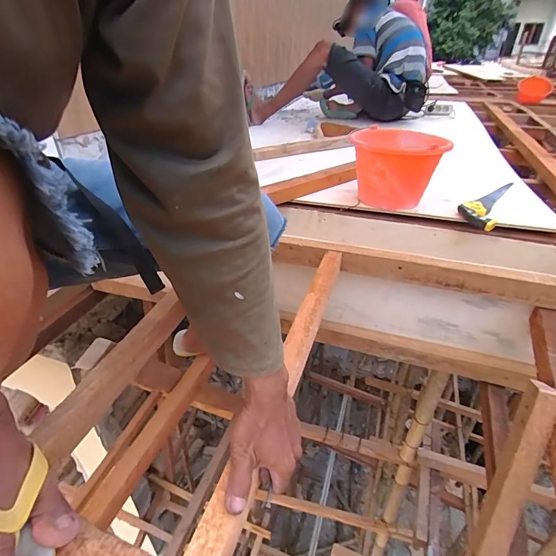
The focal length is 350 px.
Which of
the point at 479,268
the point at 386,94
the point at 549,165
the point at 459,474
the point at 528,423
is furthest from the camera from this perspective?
the point at 386,94

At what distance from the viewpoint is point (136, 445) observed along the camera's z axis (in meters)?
0.711

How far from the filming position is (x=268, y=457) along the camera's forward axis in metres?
0.389

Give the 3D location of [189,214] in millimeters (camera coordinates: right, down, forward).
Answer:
(-75, -54, 298)

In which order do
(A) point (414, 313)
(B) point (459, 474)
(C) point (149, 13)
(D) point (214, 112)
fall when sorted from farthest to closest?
(B) point (459, 474) > (A) point (414, 313) > (D) point (214, 112) > (C) point (149, 13)

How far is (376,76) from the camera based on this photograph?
2009mm

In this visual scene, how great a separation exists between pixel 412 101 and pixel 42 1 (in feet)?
7.521

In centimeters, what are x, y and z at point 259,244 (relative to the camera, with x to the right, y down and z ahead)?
(-1.7, -3.3, 34.0)

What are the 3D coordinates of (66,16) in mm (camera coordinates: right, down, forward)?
(-120, -148, 200)

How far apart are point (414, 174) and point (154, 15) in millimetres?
735

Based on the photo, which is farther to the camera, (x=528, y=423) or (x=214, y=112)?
(x=528, y=423)

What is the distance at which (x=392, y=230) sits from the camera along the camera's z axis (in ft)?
3.135

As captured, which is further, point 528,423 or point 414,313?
point 414,313

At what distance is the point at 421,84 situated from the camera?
201.9 centimetres

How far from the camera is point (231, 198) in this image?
308 mm

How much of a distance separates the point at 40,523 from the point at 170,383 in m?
0.523

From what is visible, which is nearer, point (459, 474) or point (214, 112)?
point (214, 112)

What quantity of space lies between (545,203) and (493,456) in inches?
29.03

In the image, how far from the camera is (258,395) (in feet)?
1.276

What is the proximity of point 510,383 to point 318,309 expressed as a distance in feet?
1.838

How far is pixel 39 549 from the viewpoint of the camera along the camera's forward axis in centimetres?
31.9

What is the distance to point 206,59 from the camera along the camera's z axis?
25.4 cm

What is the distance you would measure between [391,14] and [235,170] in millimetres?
2297
